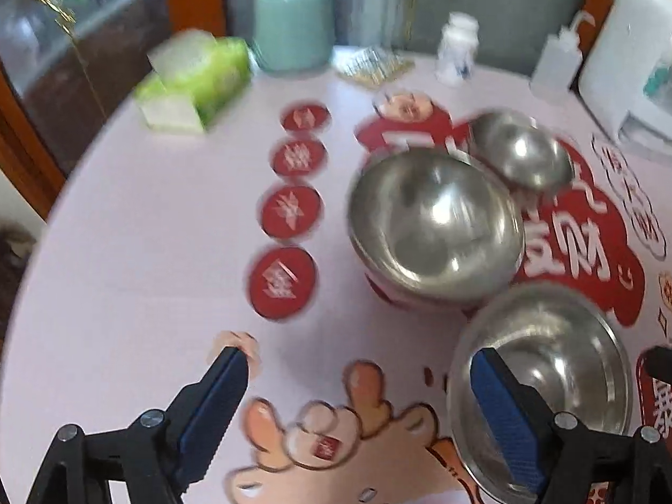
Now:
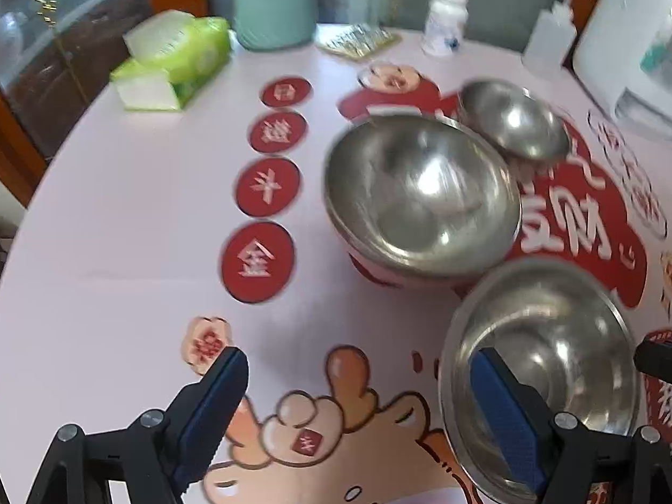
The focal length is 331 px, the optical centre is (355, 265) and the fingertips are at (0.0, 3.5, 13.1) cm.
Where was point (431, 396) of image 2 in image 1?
[441, 407]
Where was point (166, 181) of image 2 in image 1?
[191, 201]
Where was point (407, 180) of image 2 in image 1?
[422, 211]
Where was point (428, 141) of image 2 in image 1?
[441, 175]
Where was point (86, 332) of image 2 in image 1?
[111, 343]
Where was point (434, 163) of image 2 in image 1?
[446, 196]
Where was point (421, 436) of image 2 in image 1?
[430, 443]
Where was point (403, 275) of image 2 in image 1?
[417, 298]
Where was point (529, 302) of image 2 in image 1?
[531, 322]
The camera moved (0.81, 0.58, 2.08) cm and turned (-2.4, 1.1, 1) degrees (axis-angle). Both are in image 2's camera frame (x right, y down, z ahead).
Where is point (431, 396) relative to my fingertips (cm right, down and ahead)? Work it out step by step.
Same point in image 1: (441, 407)
Lens distortion: too large to triangulate
Estimated depth ≈ 19.2 cm
Right of the camera ≈ 4.8 cm
Down from the camera ≈ 8.2 cm
Offset = (right, down, depth) − fingertips = (4.8, 8.2, 19.2) − (0.0, 3.5, 13.1) = (4.8, 4.7, 6.1) cm
Between the fingers? no
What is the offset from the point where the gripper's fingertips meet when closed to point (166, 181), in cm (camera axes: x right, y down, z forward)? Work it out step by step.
Same point in image 1: (191, 201)
Lens distortion: too large to triangulate
Estimated depth ≈ 25.3 cm
Right of the camera ≈ -16.8 cm
Down from the camera ≈ -7.5 cm
Offset = (right, down, depth) − fingertips = (-16.8, -7.5, 25.3) − (0.0, 3.5, 13.1) = (-16.8, -11.0, 12.2) cm
Between the fingers? no
